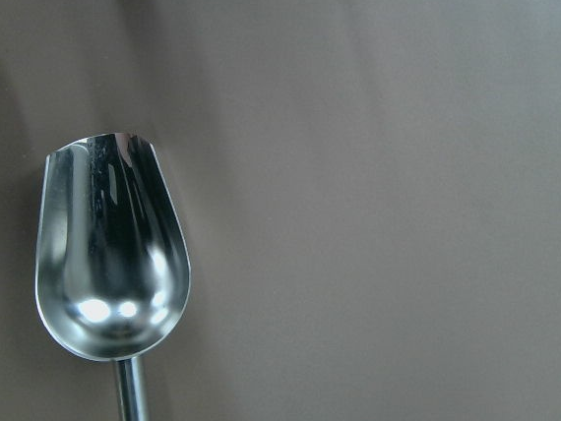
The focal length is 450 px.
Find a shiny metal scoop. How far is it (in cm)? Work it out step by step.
Pixel: (109, 251)
Edge pixels: (35, 280), (189, 280)
Size in the image = 189 - 35 = 154 px
Physical size ≈ 9.7 cm
Depth = focal length × physical size / size in the image = 450 × 9.7 / 154 = 28.3 cm
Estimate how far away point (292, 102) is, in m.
0.33
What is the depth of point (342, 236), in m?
0.34
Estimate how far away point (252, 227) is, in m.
0.34
